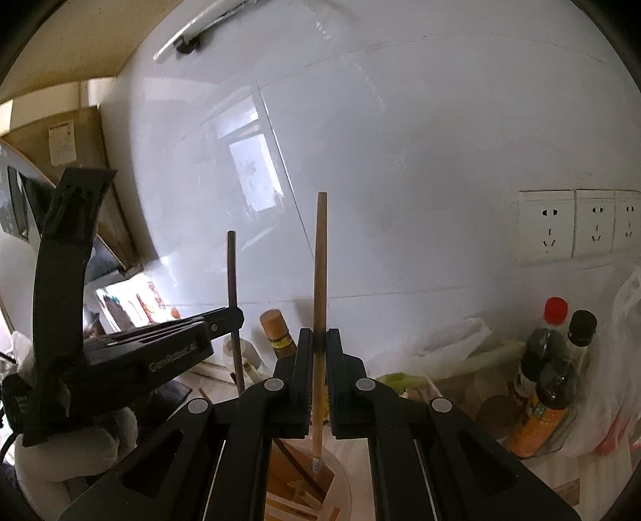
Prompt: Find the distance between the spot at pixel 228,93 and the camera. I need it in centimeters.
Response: ~24.6 centimeters

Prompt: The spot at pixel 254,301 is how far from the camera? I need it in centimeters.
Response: ~40.2 centimeters

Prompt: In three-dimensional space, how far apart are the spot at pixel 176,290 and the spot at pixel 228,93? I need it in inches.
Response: ~16.1 inches

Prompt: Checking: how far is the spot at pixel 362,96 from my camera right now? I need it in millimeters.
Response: ~208 millimeters

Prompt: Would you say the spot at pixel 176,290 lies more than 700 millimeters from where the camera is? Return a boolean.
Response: False

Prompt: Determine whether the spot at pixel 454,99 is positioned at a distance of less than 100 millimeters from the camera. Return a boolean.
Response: False

